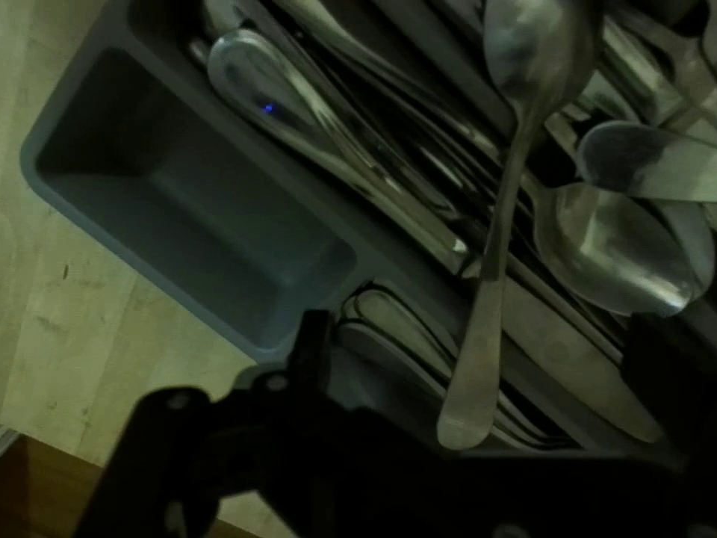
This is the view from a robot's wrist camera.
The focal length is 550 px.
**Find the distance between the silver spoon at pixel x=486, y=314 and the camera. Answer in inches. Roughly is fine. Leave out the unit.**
8

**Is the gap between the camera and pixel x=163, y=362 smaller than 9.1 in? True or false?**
False.

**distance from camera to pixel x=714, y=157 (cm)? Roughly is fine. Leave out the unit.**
18

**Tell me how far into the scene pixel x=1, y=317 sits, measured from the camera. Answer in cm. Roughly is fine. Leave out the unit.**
30

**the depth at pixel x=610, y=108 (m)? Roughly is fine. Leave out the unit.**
0.19

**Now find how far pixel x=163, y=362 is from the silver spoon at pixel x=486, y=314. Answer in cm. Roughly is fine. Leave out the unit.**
18

